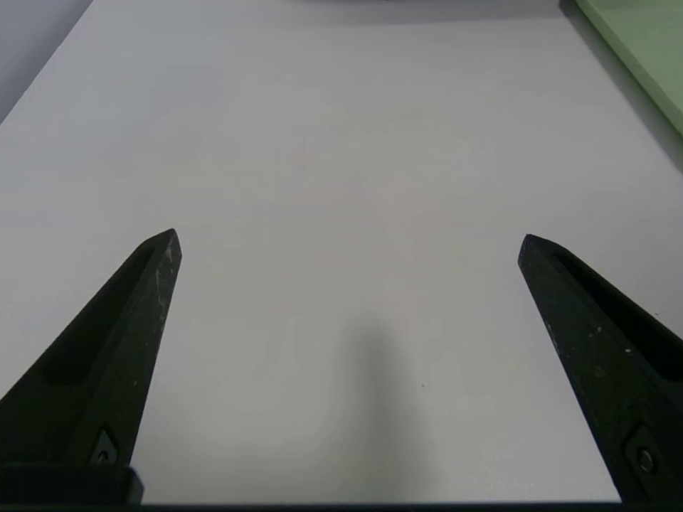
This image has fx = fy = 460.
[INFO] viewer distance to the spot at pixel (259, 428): 169 mm
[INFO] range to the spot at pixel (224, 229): 234 mm
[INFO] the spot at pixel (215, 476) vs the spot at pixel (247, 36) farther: The spot at pixel (247, 36)
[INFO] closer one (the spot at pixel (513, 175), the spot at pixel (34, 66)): The spot at pixel (513, 175)
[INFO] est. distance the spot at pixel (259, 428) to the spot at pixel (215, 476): 22 mm
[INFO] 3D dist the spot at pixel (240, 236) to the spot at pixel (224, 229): 11 mm
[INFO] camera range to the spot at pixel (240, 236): 230 mm
